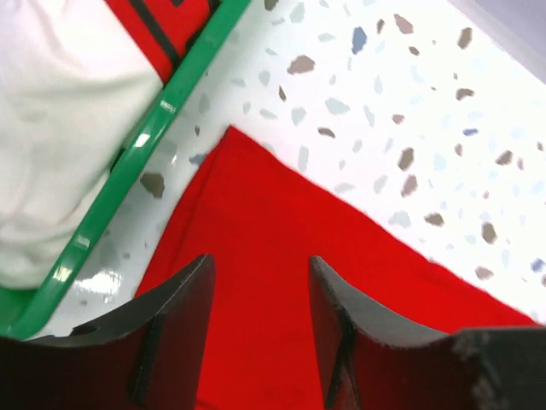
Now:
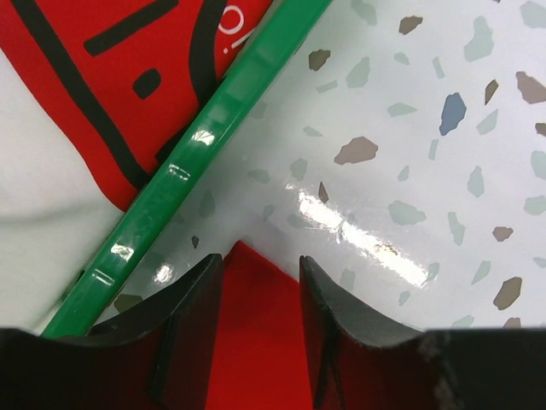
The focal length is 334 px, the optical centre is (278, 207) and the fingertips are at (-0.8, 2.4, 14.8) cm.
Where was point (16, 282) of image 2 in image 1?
[81, 145]
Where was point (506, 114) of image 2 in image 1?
[391, 41]
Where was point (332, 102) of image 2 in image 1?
[282, 32]
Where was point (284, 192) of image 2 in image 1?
[256, 93]
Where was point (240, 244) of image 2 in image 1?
[231, 129]
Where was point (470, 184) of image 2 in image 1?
[375, 86]
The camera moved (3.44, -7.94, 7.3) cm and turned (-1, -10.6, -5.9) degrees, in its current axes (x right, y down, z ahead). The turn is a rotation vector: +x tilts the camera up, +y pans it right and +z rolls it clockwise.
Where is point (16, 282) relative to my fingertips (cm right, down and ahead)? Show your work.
Match in image 1: (81, 145)
Lens distortion: small
Corrected for the turn = (81, 145) rotated by (1, 10.6, 5.9) degrees = (163, 129)
Parallax in y = 129 - 282 = -153 px
Pixels from centre = 129 - 207 = -78 px
Depth = (focal length * move down - pixels from centre * move ahead) / parallax = (334 * (-7.94) - (-78) * 7.3) / (-153) = (-2651.96 - (-569.4)) / (-153) = -2082.56 / (-153) = 13.6 cm
Right of the camera = (x - centre x) * depth / focal length = (16 - 278) * 13.6 / 334 = -10.7 cm
Down from the camera = (y - centre y) * depth / focal length = (282 - 207) * 13.6 / 334 = 3.1 cm
From the fingertips = (right, down, depth) - fingertips = (-10.7, 3.1, 13.6) - (-0.8, 2.4, 14.8) = (-9.9, 0.7, -1.2) cm
Between the fingers? no
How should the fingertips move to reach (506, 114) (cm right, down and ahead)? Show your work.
Match in image 1: (391, 41)
Lens distortion: small
Corrected for the turn = (391, 41) rotated by (1, 10.6, 5.9) degrees = (486, 35)
Parallax in y = 35 - 114 = -79 px
Pixels from centre = 35 - 207 = -172 px
Depth = (focal length * move down - pixels from centre * move ahead) / parallax = (334 * (-7.94) - (-172) * 7.3) / (-79) = (-2651.96 - (-1255.6)) / (-79) = -1396.36 / (-79) = 17.7 cm
Right of the camera: about 12.3 cm
Down from the camera: about -5.0 cm
From the fingertips = (right, down, depth) - fingertips = (12.3, -5.0, 17.7) - (-0.8, 2.4, 14.8) = (13.1, -7.4, 2.9) cm
Between the fingers? no
